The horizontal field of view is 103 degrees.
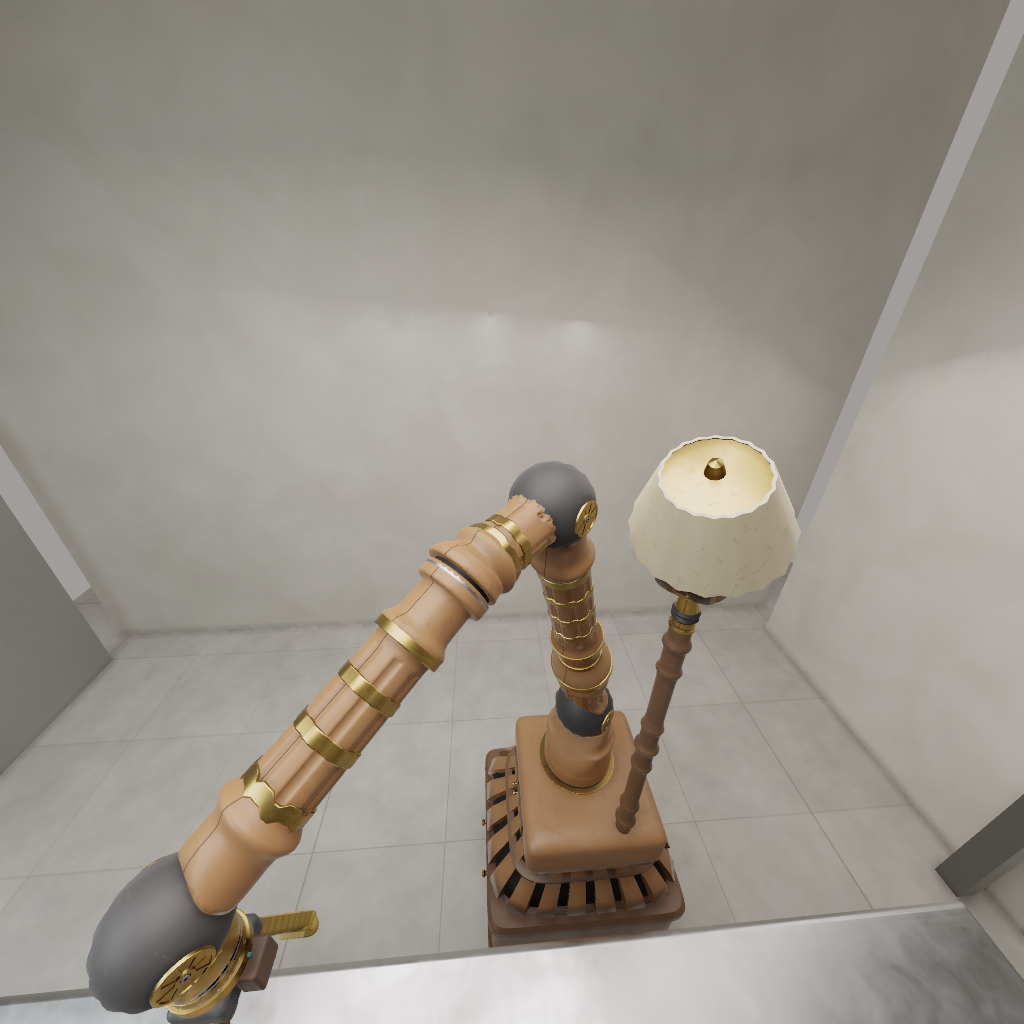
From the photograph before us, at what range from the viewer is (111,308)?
164.3 centimetres

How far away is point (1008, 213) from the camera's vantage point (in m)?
1.340

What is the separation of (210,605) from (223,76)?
242.7 centimetres

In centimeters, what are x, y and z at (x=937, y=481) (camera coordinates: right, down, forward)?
(165.9, -11.9, 157.1)

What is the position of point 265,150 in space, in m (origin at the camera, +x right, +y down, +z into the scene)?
(-0.884, -1.296, 1.444)

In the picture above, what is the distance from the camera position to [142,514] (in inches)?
82.37

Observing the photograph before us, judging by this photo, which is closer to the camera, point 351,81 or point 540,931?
point 540,931

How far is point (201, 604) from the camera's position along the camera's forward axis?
7.874 ft

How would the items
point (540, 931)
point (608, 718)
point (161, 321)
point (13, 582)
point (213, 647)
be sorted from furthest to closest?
point (213, 647) > point (13, 582) > point (161, 321) > point (540, 931) > point (608, 718)

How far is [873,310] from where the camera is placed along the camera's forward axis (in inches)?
73.32

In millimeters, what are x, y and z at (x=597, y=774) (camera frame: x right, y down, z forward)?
(225, 690, 1059)

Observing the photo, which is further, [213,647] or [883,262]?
[213,647]

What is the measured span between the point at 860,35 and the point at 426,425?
213.4 cm

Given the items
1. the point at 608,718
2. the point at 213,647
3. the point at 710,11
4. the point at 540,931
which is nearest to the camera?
the point at 608,718

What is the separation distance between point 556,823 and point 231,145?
2396 mm

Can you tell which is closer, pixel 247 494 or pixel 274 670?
pixel 247 494

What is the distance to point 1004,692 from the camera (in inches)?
54.48

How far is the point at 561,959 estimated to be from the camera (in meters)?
0.709

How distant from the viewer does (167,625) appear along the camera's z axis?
8.065ft

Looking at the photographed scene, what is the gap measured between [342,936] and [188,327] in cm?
235.2

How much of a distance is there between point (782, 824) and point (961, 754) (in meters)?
0.702

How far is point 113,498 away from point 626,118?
285.1cm

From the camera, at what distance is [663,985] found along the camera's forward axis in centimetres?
68.3
